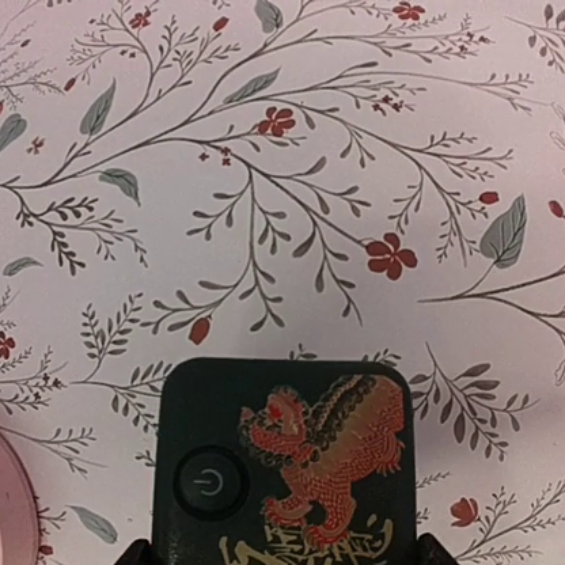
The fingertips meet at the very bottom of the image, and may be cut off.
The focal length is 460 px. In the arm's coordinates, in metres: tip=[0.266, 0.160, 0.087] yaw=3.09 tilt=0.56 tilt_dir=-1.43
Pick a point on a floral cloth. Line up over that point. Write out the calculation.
Floral cloth: at (452, 193)
Spot straight below the gripper: (283, 562)
Gap right in the image ≈ 0.063 m
Gap up in the image ≈ 0.112 m
Image right, in the arm's axes = (cos(yaw), sin(yaw)) = (cos(3.09), sin(3.09)) = (-0.999, 0.052)
Image up, in the arm's axes = (-sin(yaw), cos(yaw)) = (-0.052, -0.999)
Move = gap right × image right + gap up × image up = 0.063 × (-0.999, 0.052) + 0.112 × (-0.052, -0.999) = (-0.069, -0.109) m
Goal = tip + move = (0.266, 0.160) + (-0.069, -0.109) = (0.197, 0.051) m
Length of the move = √((-0.069)² + (-0.109)²) = 0.129 m
Lined up already (within 0.02 m)? 0.129 ≥ 0.02, so no
